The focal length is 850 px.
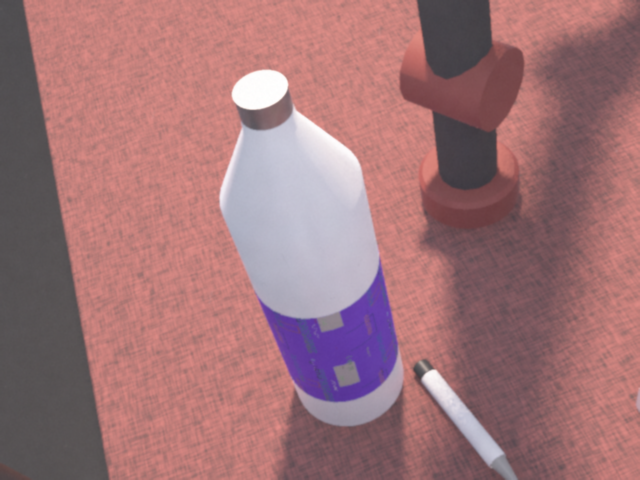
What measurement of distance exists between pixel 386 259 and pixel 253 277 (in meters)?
0.24

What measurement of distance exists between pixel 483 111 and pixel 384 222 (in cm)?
17.2

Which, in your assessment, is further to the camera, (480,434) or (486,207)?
(486,207)

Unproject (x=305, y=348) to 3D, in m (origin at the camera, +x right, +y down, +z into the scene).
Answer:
(-0.010, 0.074, 0.578)

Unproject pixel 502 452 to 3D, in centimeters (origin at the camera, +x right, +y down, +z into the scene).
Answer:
(13.2, 15.4, 61.6)

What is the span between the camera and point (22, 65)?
2.12 meters

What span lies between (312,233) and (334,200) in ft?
0.07

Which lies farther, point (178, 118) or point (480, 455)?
point (178, 118)

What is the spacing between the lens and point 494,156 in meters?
0.73

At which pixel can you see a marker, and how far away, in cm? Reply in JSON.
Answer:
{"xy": [463, 419], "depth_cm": 63.5}

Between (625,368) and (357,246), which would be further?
(625,368)

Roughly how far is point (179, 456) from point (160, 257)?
20.9 centimetres

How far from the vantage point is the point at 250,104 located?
446 millimetres

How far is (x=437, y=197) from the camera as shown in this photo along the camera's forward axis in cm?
74.7

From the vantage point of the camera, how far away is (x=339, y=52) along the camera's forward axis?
37.33 inches

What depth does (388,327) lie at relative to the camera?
1.996 feet

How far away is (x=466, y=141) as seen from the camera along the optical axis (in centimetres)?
69.9

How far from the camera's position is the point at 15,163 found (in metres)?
1.89
